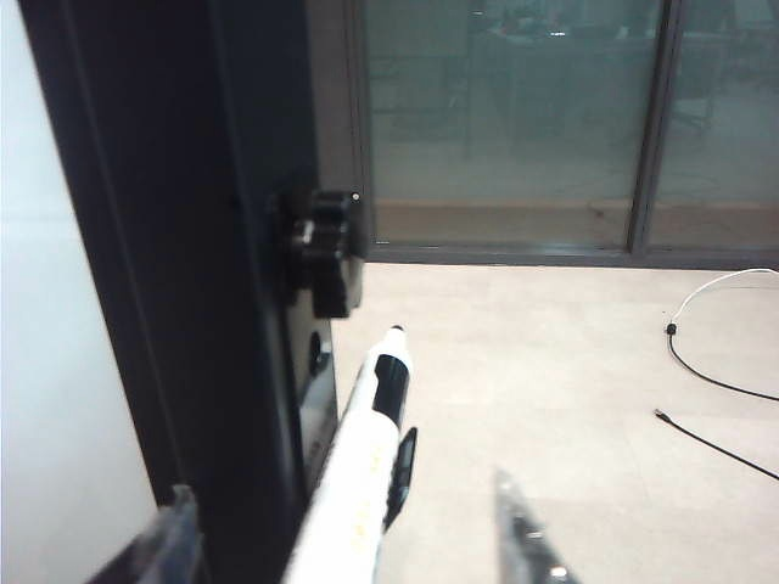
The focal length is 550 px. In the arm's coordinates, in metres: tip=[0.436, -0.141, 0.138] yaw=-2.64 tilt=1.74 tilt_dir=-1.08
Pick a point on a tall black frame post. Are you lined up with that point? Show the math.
Tall black frame post: pixel (181, 267)
Spot straight below the gripper: (345, 522)
Offset right in the picture ≈ -0.022 m
Offset up in the picture ≈ 0.002 m
Picture right, in the arm's axes = (cos(yaw), sin(yaw)) = (cos(-2.64), sin(-2.64)) = (-0.877, -0.481)
Picture up, in the arm's axes = (-sin(yaw), cos(yaw)) = (0.481, -0.877)
Move = offset right × picture right + offset up × picture up = -0.022 × (-0.877, -0.481) + 0.002 × (0.481, -0.877) = (0.020, 0.009) m
New position = tip + move = (0.436, -0.141) + (0.020, 0.009) = (0.456, -0.132) m
Distance to move = √(0.020² + 0.009²) = 0.022 m
Lined up (within 0.02 m)? 0.022 ≥ 0.02, so no
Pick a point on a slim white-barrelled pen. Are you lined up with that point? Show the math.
Slim white-barrelled pen: pixel (358, 469)
Spot straight below the gripper: (345, 522)
Offset right in the picture ≈ 0.001 m
Offset up in the picture ≈ 0.014 m
Picture right, in the arm's axes = (cos(yaw), sin(yaw)) = (cos(-2.64), sin(-2.64)) = (-0.877, -0.481)
Picture up, in the arm's axes = (-sin(yaw), cos(yaw)) = (0.481, -0.877)
Move = offset right × picture right + offset up × picture up = 0.001 × (-0.877, -0.481) + 0.014 × (0.481, -0.877) = (0.006, -0.013) m
New position = tip + move = (0.436, -0.141) + (0.006, -0.013) = (0.442, -0.154) m
Distance to move = √(0.006² + (-0.013)²) = 0.014 m
Lined up (within 0.02 m)? 0.014 < 0.02, so yes
